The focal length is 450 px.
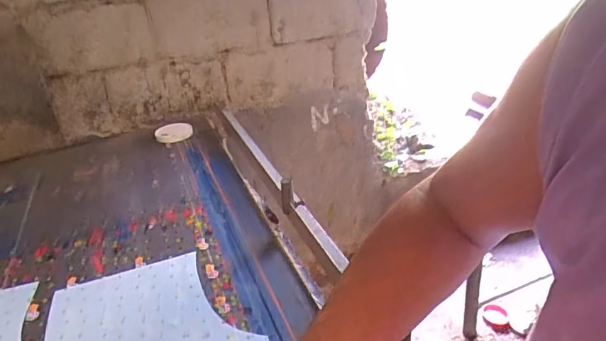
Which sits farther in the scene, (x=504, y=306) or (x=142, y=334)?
(x=504, y=306)

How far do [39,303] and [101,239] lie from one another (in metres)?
0.150

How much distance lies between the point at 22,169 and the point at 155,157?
36.9 centimetres

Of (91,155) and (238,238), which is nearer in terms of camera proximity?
(238,238)

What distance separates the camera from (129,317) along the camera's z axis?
616 millimetres

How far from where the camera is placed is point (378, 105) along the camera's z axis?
80.64 inches

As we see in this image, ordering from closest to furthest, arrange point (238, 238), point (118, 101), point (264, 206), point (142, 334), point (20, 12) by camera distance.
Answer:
point (142, 334) < point (238, 238) < point (264, 206) < point (20, 12) < point (118, 101)

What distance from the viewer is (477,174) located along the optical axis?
0.395 meters

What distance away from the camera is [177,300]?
63.0 cm

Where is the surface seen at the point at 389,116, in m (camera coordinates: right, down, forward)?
(0.396, -0.248, 2.064)

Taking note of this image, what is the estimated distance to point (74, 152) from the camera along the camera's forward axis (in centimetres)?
115.3

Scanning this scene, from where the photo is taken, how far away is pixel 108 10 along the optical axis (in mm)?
1460

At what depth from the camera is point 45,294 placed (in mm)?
675

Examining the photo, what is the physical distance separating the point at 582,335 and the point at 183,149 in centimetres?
92.9

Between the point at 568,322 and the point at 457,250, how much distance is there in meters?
0.139

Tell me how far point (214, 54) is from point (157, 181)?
724mm

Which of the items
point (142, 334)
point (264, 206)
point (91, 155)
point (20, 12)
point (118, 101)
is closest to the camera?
point (142, 334)

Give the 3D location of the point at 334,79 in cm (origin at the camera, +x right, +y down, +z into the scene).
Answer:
(11.4, -33.2, 162.7)

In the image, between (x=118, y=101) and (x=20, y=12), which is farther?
(x=118, y=101)

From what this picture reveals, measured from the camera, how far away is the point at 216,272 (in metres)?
0.680

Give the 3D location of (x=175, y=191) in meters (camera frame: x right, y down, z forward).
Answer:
(-0.267, 0.045, 0.941)

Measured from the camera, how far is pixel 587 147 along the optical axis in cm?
24.7

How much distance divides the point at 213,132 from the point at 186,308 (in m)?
0.614
